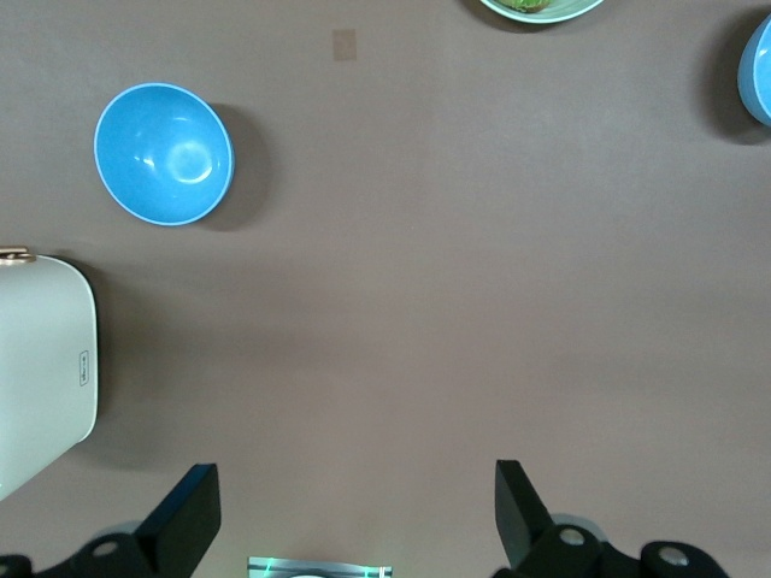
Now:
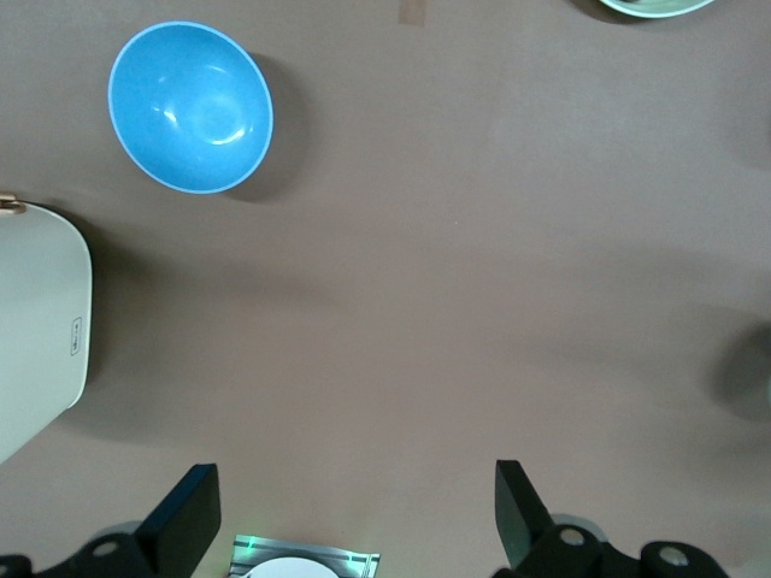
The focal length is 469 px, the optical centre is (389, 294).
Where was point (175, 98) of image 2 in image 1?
[151, 148]
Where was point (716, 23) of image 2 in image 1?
[615, 20]
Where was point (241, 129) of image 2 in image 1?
[209, 168]
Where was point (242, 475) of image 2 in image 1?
[248, 494]
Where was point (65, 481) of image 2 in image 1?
[86, 515]
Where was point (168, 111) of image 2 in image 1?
[147, 159]
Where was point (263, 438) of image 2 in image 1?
[263, 455]
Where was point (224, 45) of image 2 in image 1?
[186, 98]
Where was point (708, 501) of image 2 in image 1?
[720, 481]
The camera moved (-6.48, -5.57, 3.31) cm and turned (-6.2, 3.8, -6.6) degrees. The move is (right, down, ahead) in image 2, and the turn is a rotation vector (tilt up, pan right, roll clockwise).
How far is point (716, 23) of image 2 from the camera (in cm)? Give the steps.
In image 1: (615, 20)
Lens distortion: small
Without the rotation = (615, 20) rotated by (6.2, -3.8, 6.6) degrees = (625, -14)
Disparity in x = 625 - 716 = -91 px
Pixels from centre = 625 - 389 = 236 px
Depth = (focal length · move right - pixels from centre · move ahead) / disparity = (469 · (-6.48) - 236 · 3.31) / (-91) = (-3039.12 - 781.16) / (-91) = -3820.28 / (-91) = 42.0 cm
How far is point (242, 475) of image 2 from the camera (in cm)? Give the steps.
In image 1: (248, 494)
Lens distortion: small
Without the rotation = (248, 494) rotated by (6.2, -3.8, 6.6) degrees = (200, 422)
Disparity in y = 422 - 475 = -53 px
Pixels from centre = 422 - 294 = 128 px
Depth = (focal length · move down - pixels from centre · move ahead) / disparity = (469 · (-5.57) - 128 · 3.31) / (-53) = (-2612.33 - 423.68) / (-53) = -3036.01 / (-53) = 57.3 cm
